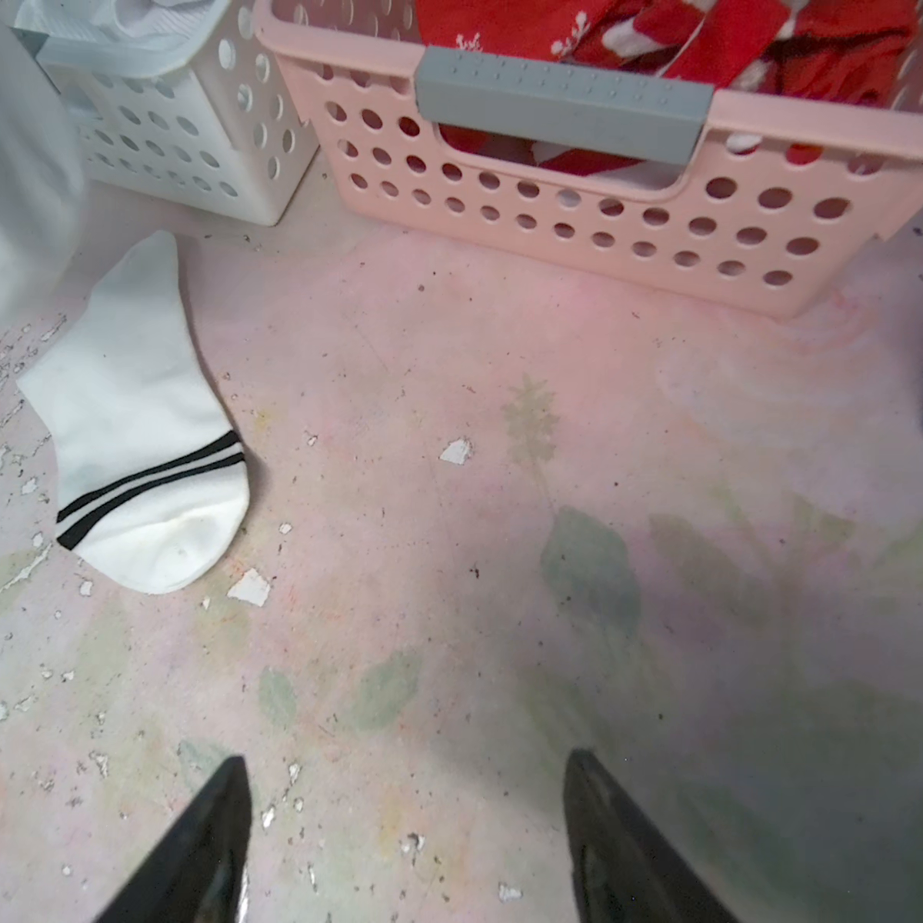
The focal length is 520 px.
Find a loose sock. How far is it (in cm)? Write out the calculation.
Position in the image: (144, 448)
Edge pixels: (55, 447), (217, 394)
Apparent size = √((217 - 55)² + (447 - 394)²) = 170 px
Physical size ≈ 8.1 cm
Depth = focal length × physical size / apparent size = 520 × 8.1 / 170 = 24.8 cm
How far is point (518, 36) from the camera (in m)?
0.202
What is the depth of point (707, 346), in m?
0.201
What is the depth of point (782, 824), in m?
0.155
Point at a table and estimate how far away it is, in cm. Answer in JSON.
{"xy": [446, 624], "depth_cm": 18.8}
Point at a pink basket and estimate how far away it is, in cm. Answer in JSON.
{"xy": [528, 217], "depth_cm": 20.7}
